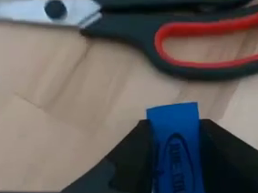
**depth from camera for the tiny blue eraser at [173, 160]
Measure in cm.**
About 10.0 cm

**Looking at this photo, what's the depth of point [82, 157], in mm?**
About 135 mm

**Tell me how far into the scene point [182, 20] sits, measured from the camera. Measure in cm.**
About 13.5 cm

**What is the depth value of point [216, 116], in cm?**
About 13.3 cm

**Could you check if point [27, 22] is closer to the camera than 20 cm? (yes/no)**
Yes

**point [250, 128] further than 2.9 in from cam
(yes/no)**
Yes

